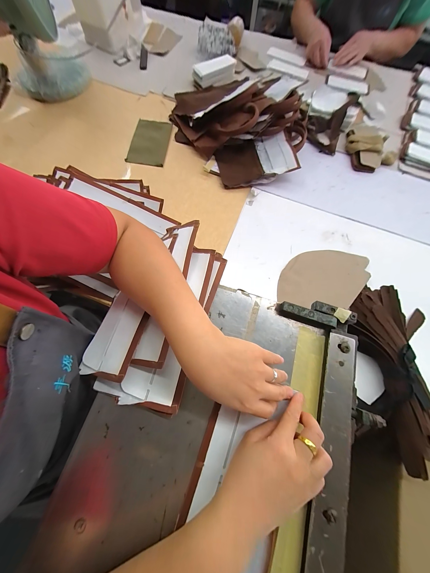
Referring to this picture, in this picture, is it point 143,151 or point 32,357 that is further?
point 143,151

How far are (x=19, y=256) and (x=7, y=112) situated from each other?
82.8cm

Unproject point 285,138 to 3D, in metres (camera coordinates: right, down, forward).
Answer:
(0.201, -0.422, 0.535)

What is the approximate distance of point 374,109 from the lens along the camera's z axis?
0.585 metres

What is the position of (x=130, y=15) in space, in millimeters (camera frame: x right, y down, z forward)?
(-323, -1038, 714)

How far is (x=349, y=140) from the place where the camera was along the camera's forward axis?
22.18 inches

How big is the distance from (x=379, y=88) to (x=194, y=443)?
1.147 metres

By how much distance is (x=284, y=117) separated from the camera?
51.1 cm

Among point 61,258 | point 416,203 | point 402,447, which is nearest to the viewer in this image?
point 61,258

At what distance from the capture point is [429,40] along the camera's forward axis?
69.5 cm

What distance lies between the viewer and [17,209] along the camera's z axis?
5.79 inches

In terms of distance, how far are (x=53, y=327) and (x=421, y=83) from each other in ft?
4.045

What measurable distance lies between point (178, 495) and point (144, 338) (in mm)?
180

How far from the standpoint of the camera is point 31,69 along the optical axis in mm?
579

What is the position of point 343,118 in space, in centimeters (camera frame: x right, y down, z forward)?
(38.5, -50.4, 56.0)

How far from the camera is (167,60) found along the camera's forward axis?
0.690 m

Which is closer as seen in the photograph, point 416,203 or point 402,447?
point 402,447

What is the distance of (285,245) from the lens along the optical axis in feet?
1.534

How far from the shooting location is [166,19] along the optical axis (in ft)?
2.401

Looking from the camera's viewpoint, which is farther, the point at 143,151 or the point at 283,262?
the point at 143,151

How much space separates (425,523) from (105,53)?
1564mm

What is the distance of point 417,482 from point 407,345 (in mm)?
242

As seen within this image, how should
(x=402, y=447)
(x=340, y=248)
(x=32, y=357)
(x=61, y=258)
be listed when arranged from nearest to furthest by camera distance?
(x=32, y=357), (x=61, y=258), (x=402, y=447), (x=340, y=248)
